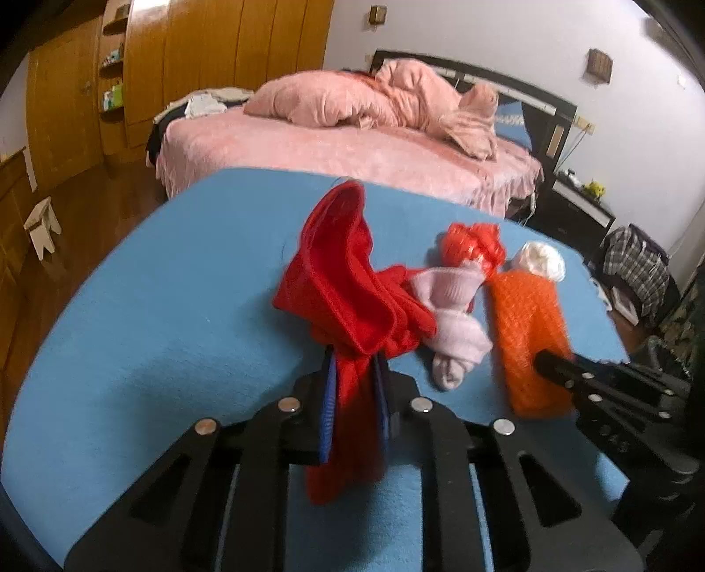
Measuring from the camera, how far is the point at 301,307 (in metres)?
0.12

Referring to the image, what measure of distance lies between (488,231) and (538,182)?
1727 mm

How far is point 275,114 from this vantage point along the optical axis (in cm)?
81.6

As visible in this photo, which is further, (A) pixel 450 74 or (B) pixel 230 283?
(A) pixel 450 74

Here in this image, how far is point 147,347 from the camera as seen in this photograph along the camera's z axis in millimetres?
132

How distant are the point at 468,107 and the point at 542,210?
1.03 metres

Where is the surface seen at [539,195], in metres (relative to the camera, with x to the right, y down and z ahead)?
(1.202, -0.610, 1.380)

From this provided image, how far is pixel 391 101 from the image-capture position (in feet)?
3.05

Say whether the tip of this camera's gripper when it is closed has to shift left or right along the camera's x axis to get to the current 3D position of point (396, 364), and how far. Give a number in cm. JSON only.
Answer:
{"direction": "right", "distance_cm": 2.5}

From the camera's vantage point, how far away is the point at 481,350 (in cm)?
14.7

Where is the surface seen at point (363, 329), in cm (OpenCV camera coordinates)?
(0.4, 1.8, 12.0)

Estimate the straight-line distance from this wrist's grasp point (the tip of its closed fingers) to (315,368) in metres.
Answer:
0.03

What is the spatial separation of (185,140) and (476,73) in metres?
2.12

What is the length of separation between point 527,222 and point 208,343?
192.6 centimetres

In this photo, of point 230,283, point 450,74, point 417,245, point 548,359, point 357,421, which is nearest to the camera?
point 357,421

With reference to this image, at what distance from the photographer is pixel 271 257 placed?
0.21m

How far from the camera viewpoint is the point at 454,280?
5.88 inches

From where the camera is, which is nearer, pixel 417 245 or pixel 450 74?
pixel 417 245

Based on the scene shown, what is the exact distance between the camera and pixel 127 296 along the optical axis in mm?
154

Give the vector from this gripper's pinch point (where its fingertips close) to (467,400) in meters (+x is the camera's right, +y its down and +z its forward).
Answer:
(0.068, 0.032, 0.013)

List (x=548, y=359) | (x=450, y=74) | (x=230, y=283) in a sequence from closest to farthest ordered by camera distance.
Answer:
(x=548, y=359), (x=230, y=283), (x=450, y=74)

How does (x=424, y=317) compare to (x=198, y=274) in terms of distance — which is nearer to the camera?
(x=424, y=317)

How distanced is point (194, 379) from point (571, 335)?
30.4 cm

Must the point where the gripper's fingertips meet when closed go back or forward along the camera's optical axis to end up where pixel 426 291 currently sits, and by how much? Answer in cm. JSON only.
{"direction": "forward", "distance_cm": 2.8}

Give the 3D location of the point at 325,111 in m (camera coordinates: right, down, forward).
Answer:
(-0.088, -0.546, 0.699)

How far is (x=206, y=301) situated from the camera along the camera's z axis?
168 millimetres

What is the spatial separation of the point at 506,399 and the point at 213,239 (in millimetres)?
263
